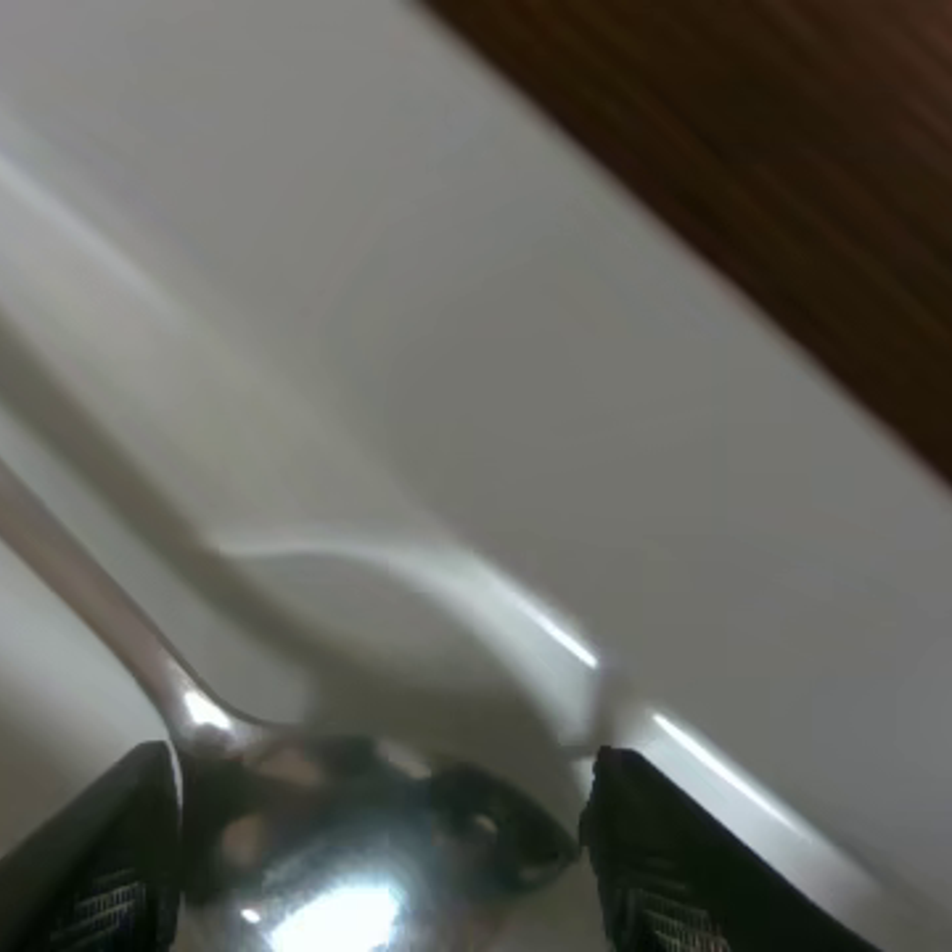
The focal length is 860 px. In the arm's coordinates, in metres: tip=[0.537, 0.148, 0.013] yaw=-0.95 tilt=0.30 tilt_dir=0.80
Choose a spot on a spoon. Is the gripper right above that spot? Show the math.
Spoon: pixel (350, 821)
Where the gripper would land: (382, 761)
Error right in the image ≈ -0.004 m
Error up in the image ≈ -0.008 m
Image right, in the arm's axes = (cos(yaw), sin(yaw)) = (cos(-0.95), sin(-0.95)) = (0.582, -0.813)
Image up, in the arm's axes = (-sin(yaw), cos(yaw)) = (0.813, 0.582)
Move = error right × image right + error up × image up = -0.004 × (0.582, -0.813) + (-0.008) × (0.813, 0.582) = (-0.009, -0.001) m
New position = tip + move = (0.537, 0.148) + (-0.009, -0.001) = (0.528, 0.147) m
Length of the move = √((-0.009)² + (-0.001)²) = 0.009 m
Lined up (within 0.02 m)? 0.009 < 0.02, so yes
